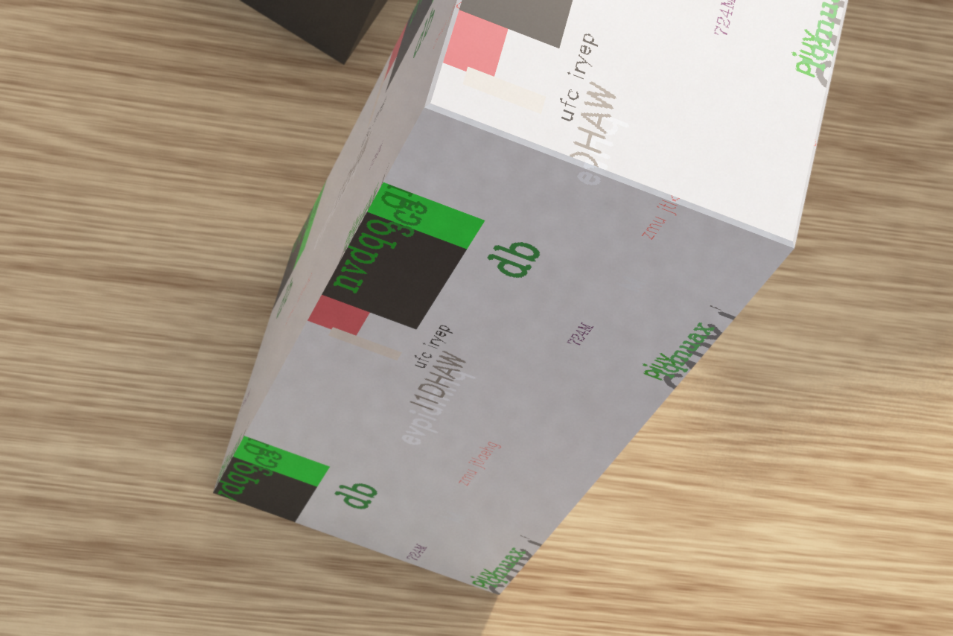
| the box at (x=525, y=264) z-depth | 54.7 centimeters |
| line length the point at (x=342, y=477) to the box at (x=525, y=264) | 11.6 centimeters |
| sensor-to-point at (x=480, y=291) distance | 56.0 centimeters |
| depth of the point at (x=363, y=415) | 61.7 centimeters |
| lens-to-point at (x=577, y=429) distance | 59.9 centimeters |
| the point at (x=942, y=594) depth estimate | 71.6 centimeters |
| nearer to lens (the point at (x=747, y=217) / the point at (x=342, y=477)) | the point at (x=747, y=217) |
